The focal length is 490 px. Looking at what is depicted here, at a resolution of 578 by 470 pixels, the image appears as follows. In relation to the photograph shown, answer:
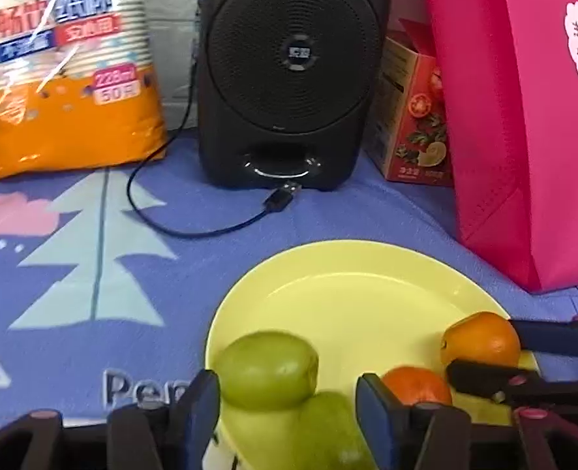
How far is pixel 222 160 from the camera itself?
0.349 meters

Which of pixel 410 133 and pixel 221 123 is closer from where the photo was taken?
pixel 221 123

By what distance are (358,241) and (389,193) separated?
0.097m

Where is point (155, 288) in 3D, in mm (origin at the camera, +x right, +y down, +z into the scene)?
(-77, 30, 272)

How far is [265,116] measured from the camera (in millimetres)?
329

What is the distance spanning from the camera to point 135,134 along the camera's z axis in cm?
34.7

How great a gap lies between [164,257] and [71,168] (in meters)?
0.117

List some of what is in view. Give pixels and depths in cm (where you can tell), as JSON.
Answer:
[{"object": "black speaker", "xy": [295, 31], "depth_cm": 30.0}, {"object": "pink bag", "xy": [562, 63], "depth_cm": 29.3}, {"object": "loose cable", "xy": [277, 201]}]

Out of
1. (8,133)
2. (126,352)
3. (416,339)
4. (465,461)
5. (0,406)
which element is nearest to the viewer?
(465,461)

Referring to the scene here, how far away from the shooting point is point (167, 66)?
1.368 feet

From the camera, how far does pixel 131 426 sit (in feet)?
0.291

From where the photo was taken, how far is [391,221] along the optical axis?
356 mm

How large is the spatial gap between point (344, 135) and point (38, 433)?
0.307 m

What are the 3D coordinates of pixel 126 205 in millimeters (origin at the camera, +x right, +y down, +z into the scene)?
(-112, -21, 325)

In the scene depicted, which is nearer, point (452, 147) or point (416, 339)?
point (416, 339)

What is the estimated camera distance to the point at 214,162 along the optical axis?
35.0cm

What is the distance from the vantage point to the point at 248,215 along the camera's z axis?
0.342 m

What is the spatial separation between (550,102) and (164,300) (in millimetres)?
277
